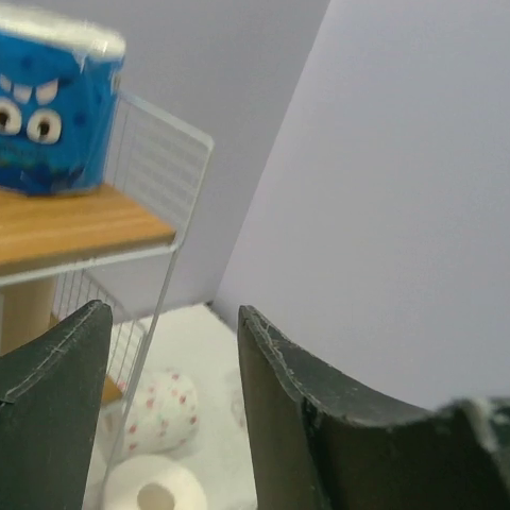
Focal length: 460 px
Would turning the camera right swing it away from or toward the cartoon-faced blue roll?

away from

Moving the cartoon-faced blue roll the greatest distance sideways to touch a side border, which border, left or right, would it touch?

right

